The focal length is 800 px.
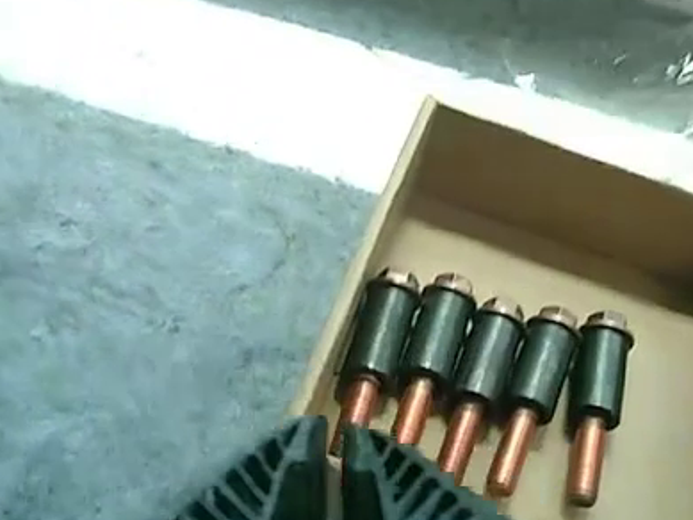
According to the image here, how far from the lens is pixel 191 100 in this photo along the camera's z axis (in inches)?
13.79

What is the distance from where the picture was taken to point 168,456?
0.249 metres

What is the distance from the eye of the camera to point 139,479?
0.796ft

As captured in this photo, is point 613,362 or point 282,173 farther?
point 282,173

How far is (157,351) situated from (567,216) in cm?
16.9

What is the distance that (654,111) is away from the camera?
400mm

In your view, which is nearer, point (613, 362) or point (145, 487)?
point (145, 487)

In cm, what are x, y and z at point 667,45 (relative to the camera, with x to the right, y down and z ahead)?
(17.1, -11.5, 42.7)

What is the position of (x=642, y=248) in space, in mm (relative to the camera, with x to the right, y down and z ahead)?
(121, -5, 324)

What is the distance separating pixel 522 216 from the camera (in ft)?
1.085

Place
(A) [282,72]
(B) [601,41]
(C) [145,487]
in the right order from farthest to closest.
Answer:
(B) [601,41] > (A) [282,72] > (C) [145,487]

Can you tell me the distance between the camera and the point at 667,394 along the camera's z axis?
0.295 meters

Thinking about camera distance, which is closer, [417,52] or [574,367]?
[574,367]

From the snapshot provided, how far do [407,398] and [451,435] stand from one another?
0.019m

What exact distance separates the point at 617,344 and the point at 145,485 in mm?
165

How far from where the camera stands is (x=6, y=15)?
363mm

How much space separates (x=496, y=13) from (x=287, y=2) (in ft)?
0.376

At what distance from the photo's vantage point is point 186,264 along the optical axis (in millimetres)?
295

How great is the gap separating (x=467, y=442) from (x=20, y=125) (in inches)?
8.27

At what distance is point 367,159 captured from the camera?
348mm

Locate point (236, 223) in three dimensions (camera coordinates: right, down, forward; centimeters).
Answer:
(-4.2, -1.4, 31.2)

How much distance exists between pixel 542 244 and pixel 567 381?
0.222 ft

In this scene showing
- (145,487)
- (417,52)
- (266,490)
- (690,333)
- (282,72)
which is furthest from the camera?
(417,52)
